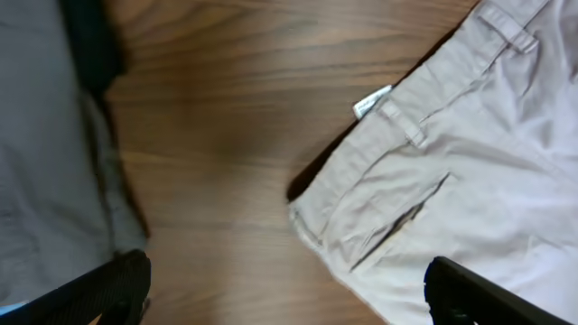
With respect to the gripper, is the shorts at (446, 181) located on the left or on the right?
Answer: Right.
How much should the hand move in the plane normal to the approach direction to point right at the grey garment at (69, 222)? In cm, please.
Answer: Left 18.6 centimeters and down 8.0 centimeters.
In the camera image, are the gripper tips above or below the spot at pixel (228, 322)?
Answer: Above.
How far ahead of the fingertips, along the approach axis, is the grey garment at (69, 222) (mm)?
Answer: About 126 millimeters.
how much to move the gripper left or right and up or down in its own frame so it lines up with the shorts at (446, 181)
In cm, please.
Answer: Right 15.9 centimeters and down 7.4 centimeters.
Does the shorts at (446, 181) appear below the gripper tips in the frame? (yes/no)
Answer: No.
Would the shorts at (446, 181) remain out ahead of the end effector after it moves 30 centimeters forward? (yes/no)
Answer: No.
